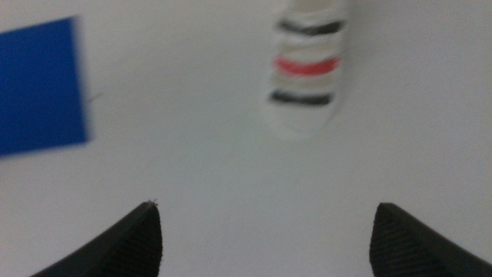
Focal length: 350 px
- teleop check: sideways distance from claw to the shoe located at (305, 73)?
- 3.1 centimeters right
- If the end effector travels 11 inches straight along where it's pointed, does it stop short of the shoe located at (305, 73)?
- no
